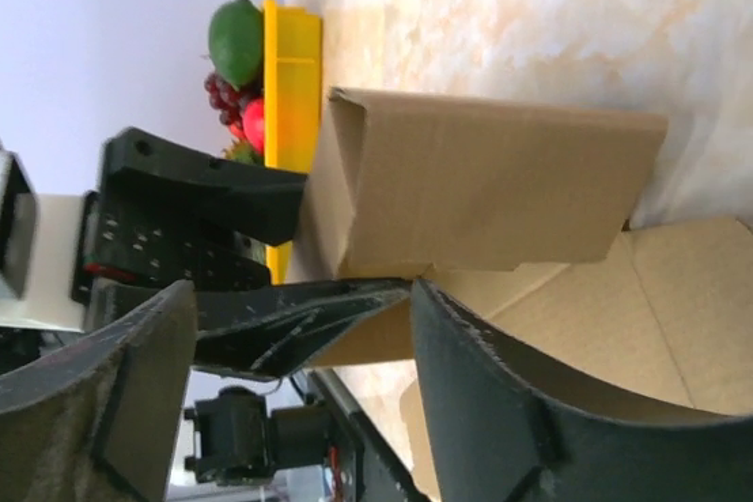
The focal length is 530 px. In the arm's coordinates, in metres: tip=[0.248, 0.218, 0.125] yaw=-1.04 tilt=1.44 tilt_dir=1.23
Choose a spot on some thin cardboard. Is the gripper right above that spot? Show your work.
Thin cardboard: pixel (428, 182)
Where the gripper would land: (646, 281)
Offset right in the picture ~ -0.004 m
Offset up in the picture ~ 0.030 m
Picture right, in the arm's axes = (cos(yaw), sin(yaw)) = (cos(-1.04), sin(-1.04)) = (0.506, -0.862)
Picture up, in the arm's axes = (-sin(yaw), cos(yaw)) = (0.862, 0.506)
Move = offset right * picture right + offset up * picture up = -0.004 * (0.506, -0.862) + 0.030 * (0.862, 0.506) = (0.024, 0.019) m
New position = tip + move = (0.248, 0.218) + (0.024, 0.019) = (0.272, 0.237) m
Distance to move = sqrt(0.024**2 + 0.019**2) = 0.031 m
Lined up (within 0.02 m)? 0.031 >= 0.02, so no
